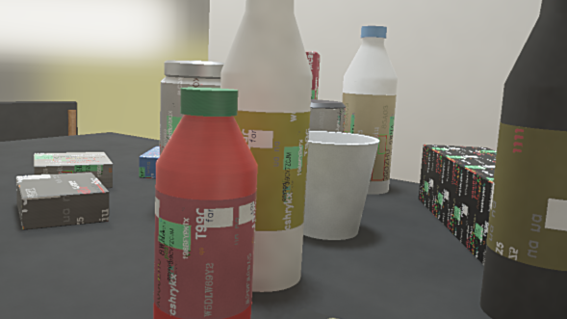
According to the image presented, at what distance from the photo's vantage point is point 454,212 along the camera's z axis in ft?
1.536

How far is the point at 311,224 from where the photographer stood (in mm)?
435

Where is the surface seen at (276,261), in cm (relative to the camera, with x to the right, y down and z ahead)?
(-0.5, 6.5, 32.5)

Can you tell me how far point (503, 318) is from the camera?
1.002 ft

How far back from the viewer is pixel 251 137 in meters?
0.309

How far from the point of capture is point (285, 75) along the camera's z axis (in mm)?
305

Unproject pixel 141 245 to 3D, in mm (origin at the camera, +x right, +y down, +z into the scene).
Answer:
(-112, 67, 393)

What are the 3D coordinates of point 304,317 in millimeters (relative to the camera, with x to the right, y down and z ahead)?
(11, 85, 276)

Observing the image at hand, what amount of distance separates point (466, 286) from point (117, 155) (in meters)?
0.564

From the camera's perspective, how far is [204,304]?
25.2 cm

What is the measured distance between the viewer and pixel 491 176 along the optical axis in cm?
41.0

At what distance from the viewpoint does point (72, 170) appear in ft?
1.773

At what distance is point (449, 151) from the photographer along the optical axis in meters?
0.534
